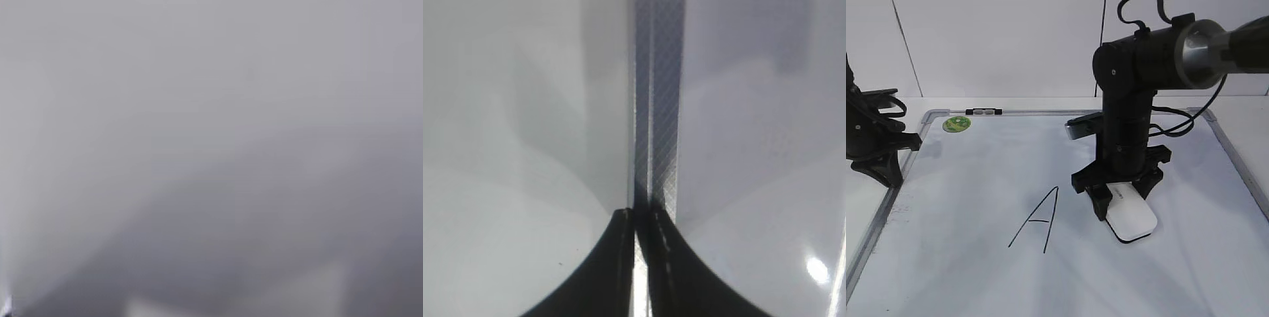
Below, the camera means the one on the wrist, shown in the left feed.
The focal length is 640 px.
1. What's the z-distance of the eraser at x=229, y=159 from the camera, in cm?
8.5 cm
2. Compute the depth of the spot at pixel x=348, y=185 in camera coordinates. (Unit: cm)
8.6 cm
3. what depth is the spot at pixel x=187, y=6 at
(Unit: cm)
8.1 cm
